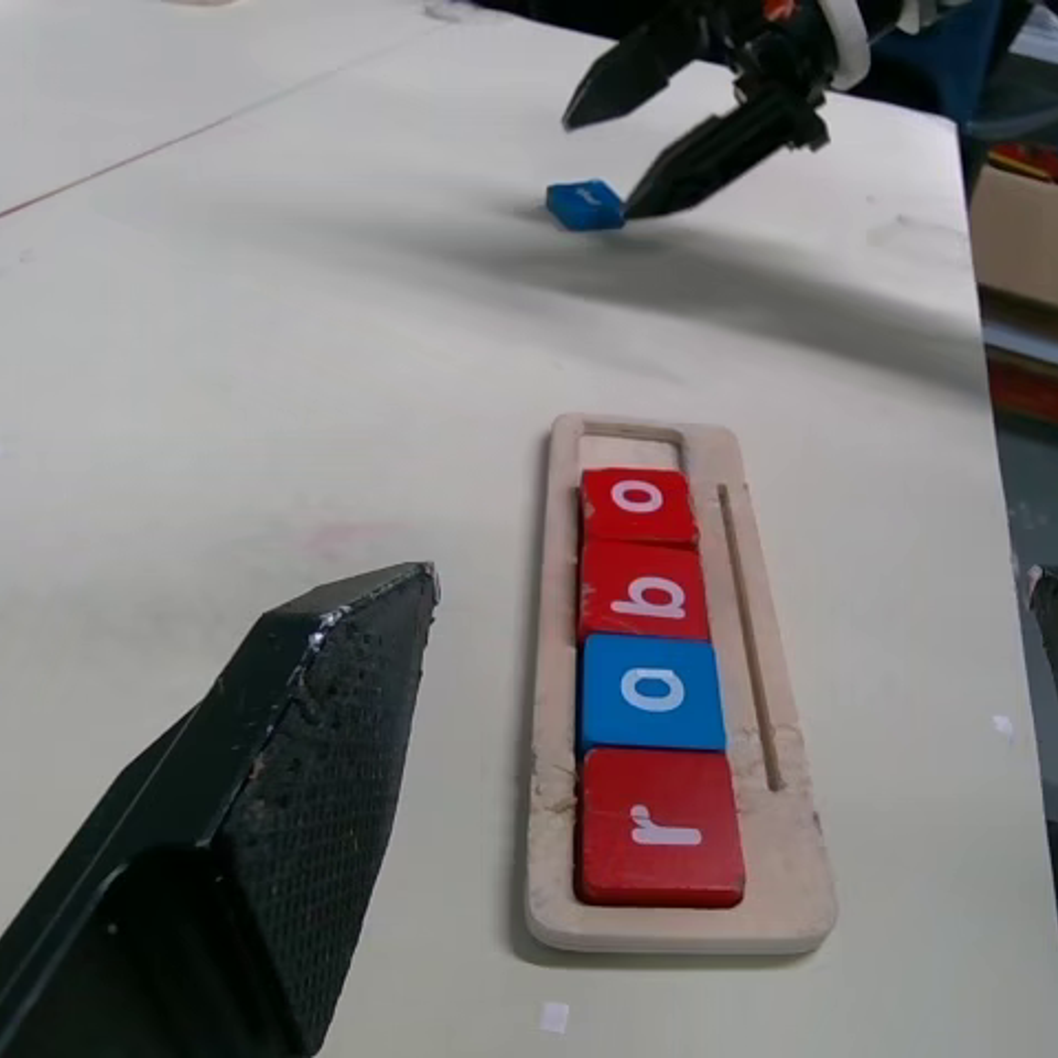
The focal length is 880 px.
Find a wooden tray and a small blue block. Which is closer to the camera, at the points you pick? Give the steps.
Wooden tray: at (783, 915), depth ≈ 17.4 cm
Small blue block: at (583, 208), depth ≈ 41.5 cm
Comparison: 17.4 < 41.5
Closer to the camera: wooden tray
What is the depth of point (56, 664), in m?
0.193
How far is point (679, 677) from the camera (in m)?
0.207
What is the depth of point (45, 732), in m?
0.181
